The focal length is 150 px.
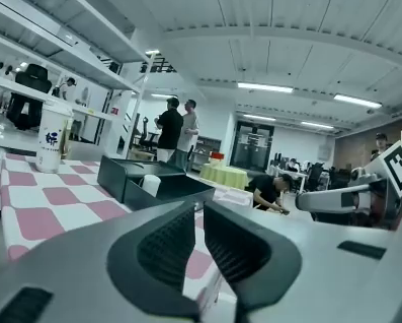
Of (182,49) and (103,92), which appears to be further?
(103,92)

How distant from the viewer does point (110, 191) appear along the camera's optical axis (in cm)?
36.5

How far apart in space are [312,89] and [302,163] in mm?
2508

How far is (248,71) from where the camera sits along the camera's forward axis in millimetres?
3077

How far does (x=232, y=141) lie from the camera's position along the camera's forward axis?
4974mm

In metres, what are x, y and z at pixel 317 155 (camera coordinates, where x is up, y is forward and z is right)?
(0.059, 4.588, 3.977)

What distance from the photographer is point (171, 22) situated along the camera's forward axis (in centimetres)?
191.8

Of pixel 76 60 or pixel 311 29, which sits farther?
pixel 311 29

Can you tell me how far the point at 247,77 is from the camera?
3.361 metres

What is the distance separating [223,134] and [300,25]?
335.8 cm

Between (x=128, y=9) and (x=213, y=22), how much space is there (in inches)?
53.96

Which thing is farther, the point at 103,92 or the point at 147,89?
the point at 147,89

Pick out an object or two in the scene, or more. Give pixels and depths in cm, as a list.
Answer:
- box (138, 177): 36.7 cm

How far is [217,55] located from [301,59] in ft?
5.574

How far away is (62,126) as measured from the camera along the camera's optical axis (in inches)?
12.41

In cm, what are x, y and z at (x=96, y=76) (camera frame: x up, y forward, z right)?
(91.4, 135.4, -120.8)

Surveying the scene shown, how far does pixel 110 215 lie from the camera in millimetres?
282

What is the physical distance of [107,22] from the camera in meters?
0.903
